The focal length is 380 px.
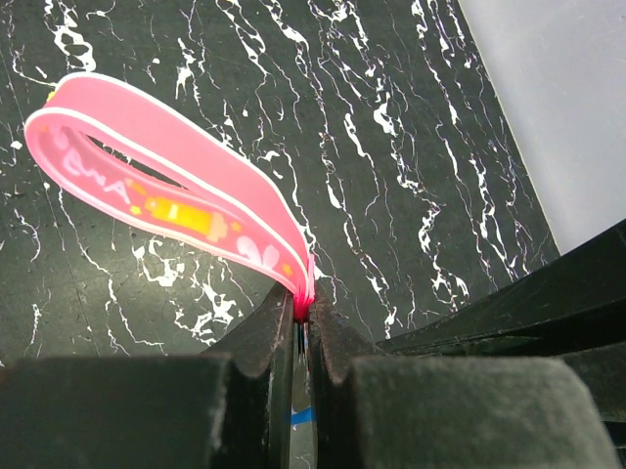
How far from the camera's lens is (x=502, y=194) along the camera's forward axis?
0.53 m

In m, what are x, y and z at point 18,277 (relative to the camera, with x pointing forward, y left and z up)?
(0.267, 0.203, -0.028)

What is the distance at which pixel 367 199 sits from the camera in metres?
0.42

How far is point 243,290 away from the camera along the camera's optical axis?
13.29 inches

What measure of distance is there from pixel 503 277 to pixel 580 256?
419 mm

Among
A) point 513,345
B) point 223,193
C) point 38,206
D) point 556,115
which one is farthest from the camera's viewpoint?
point 556,115

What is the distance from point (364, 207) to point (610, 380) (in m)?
0.32

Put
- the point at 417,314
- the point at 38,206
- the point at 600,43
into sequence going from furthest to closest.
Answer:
the point at 600,43 → the point at 417,314 → the point at 38,206

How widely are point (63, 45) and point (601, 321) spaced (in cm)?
39.5

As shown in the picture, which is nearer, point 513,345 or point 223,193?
point 223,193

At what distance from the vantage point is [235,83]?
1.239 ft

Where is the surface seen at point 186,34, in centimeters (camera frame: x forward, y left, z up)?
(36.5, 11.5, 19.4)

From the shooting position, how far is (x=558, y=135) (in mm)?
564

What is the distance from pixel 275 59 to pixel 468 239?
0.31 meters

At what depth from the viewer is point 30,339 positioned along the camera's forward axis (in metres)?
0.26

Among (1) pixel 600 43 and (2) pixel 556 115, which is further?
(2) pixel 556 115

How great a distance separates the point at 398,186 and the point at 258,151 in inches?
6.74

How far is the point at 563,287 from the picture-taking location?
117 millimetres

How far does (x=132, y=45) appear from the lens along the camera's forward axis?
339 millimetres

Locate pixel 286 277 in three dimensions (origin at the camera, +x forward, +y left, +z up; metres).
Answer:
(0.123, 0.006, -0.013)

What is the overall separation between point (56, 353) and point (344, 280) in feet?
0.82

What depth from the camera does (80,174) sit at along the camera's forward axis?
103 millimetres
